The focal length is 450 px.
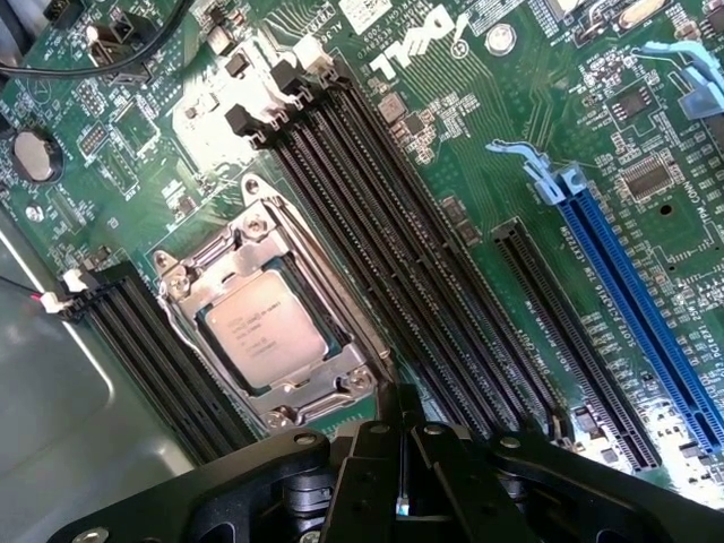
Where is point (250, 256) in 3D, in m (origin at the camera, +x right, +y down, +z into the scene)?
(-0.041, -0.008, 0.165)

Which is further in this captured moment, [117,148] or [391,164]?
[117,148]

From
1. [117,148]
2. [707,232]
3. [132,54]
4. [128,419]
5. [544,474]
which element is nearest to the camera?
[544,474]

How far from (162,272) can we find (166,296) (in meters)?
0.011

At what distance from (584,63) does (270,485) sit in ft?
0.439

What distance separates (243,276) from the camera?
16.8 cm

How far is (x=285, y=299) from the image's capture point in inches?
6.52

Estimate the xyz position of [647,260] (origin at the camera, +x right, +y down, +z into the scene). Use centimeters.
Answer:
(8.5, -0.5, 13.1)

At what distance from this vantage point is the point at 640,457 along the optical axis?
0.141 meters

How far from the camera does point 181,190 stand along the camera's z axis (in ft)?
0.571

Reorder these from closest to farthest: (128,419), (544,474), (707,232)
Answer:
(544,474) → (707,232) → (128,419)

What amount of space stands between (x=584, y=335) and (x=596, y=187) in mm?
45

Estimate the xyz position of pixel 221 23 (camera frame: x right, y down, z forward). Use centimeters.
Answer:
(-4.7, -8.5, 14.8)

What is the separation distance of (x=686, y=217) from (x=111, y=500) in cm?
24.0

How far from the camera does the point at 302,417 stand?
0.185 metres

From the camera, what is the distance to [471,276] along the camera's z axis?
0.144 metres

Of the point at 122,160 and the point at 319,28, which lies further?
the point at 122,160

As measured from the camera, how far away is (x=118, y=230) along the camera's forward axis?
7.51 inches

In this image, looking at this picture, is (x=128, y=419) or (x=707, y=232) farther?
(x=128, y=419)

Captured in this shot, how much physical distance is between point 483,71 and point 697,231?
7.6cm

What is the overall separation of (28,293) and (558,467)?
0.223m

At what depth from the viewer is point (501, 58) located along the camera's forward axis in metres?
0.127

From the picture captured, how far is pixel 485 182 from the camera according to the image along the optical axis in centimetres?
13.9
